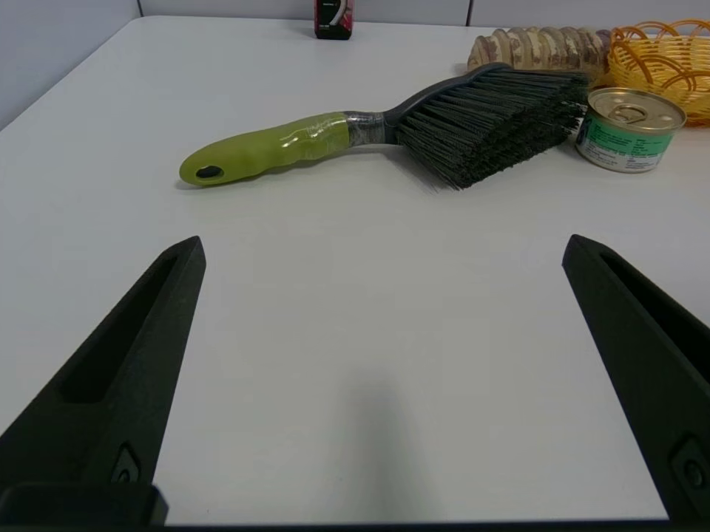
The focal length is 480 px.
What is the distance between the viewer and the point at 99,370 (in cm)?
8.2

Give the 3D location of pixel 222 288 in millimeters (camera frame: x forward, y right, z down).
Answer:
(247, -69, 12)

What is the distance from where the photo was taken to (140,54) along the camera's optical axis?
0.503 m

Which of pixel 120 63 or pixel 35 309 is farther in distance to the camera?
pixel 120 63

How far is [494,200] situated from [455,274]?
0.266ft

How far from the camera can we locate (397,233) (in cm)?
28.5

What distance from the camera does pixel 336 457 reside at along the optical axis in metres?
0.181

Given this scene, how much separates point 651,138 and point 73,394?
1.204 ft

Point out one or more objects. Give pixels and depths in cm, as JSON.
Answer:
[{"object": "brush", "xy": [392, 125], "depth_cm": 33.4}]

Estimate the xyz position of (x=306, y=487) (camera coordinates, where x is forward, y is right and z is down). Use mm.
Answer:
(172, -18, 81)

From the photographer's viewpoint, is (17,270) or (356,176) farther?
(356,176)

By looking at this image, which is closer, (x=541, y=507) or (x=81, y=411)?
(x=81, y=411)

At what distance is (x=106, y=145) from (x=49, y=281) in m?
0.149

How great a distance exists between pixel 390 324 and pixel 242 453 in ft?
0.294

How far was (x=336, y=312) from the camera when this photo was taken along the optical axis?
23.7 cm

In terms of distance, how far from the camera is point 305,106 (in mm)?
415

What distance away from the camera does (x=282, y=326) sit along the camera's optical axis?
0.229m

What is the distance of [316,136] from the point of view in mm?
324
